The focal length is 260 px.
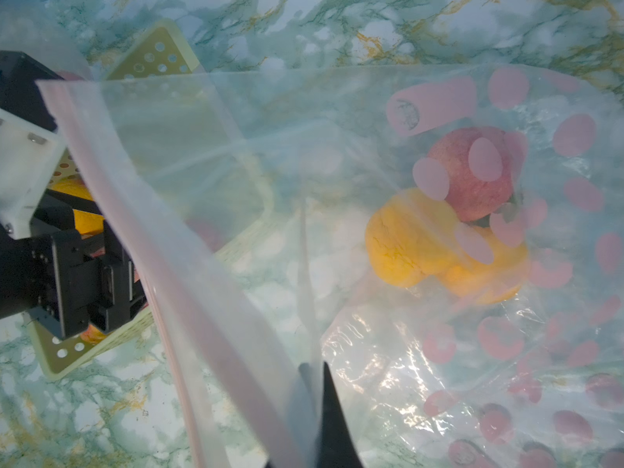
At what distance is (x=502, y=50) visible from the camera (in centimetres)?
25.3

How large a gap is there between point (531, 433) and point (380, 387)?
129 millimetres

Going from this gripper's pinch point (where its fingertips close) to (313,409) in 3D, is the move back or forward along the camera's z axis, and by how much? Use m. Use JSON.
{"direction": "back", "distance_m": 0.023}

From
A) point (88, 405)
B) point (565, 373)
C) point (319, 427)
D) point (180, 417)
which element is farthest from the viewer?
point (88, 405)

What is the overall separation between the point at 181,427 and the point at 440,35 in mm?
491

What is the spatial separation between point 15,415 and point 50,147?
444 millimetres

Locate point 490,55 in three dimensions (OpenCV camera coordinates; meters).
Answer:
(0.172, -0.161, 0.255)

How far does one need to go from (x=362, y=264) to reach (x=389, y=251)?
0.040m

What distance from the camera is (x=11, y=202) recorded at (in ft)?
0.462

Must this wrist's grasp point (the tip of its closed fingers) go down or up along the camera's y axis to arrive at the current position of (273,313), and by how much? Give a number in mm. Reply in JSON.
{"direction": "down", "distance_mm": 30}

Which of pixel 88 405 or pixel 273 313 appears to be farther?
pixel 88 405

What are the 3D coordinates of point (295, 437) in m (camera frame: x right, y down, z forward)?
(-0.004, 0.046, 0.064)

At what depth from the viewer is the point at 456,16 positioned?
26.3 centimetres

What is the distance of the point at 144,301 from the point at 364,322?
194mm

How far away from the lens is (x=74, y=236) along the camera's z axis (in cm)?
14.6

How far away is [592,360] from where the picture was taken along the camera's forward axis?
0.227m

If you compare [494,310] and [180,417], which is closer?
[494,310]

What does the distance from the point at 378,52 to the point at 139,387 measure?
1.500 ft

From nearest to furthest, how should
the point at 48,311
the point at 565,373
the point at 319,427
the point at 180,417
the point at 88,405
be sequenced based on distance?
the point at 319,427 → the point at 48,311 → the point at 565,373 → the point at 180,417 → the point at 88,405

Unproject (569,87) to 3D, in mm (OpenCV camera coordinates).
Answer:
(228, -122, 237)

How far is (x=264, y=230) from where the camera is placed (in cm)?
28.5

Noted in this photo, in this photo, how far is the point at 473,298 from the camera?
236 mm

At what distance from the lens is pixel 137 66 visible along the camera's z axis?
0.840ft

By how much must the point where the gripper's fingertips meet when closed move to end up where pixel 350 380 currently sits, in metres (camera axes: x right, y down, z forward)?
(0.040, 0.085, 0.166)

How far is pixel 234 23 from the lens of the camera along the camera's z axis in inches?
12.45

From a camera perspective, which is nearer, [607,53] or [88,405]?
[607,53]

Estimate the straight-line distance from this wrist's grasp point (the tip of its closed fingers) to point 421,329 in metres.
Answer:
0.190
